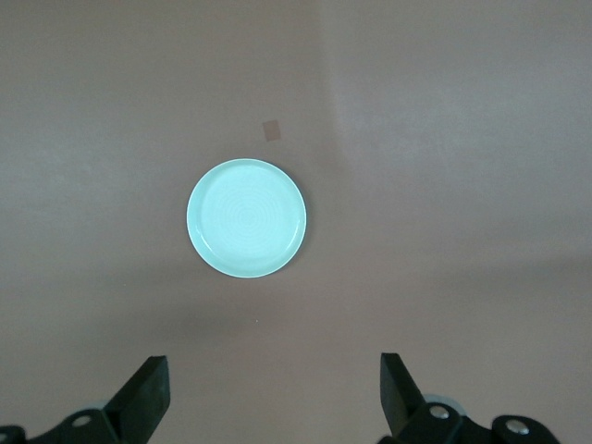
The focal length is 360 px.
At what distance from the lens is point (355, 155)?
0.56 metres

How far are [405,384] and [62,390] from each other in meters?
0.69

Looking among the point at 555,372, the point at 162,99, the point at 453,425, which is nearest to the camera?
the point at 453,425

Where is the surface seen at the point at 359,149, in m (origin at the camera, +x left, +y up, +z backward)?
(-0.094, 0.119, -0.558)

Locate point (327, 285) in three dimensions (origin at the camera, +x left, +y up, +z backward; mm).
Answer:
(-47, -96, -581)

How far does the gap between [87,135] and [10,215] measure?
18.3cm

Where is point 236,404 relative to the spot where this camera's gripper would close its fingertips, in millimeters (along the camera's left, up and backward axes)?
(95, -240, -438)

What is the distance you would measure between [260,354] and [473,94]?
0.53 metres

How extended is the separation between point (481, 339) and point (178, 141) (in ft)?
1.92

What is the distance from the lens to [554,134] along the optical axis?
1.803ft

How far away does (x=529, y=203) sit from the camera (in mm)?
560

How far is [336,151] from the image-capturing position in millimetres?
559

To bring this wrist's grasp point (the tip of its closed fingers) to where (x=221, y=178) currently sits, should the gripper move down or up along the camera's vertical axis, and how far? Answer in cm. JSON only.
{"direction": "up", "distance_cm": 13.7}

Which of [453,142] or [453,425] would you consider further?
[453,142]

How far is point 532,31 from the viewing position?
53.7 cm

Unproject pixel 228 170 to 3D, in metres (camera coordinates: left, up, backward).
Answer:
(0.111, 0.087, -0.561)

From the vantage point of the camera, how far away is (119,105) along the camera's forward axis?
1.817 ft

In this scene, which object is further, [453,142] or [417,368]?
[417,368]

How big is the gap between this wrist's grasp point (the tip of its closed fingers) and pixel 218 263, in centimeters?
42.6

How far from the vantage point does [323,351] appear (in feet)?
1.94

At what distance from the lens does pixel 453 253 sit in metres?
0.57

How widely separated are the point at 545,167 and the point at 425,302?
0.28 metres

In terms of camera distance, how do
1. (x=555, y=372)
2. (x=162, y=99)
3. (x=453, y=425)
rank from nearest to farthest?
(x=453, y=425) < (x=162, y=99) < (x=555, y=372)

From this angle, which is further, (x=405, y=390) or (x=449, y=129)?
(x=449, y=129)

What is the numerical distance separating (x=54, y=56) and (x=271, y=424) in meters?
0.69

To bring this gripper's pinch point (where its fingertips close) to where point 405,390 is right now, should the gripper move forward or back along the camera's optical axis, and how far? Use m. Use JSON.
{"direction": "back", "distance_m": 0.047}

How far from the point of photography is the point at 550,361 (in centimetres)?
59.0
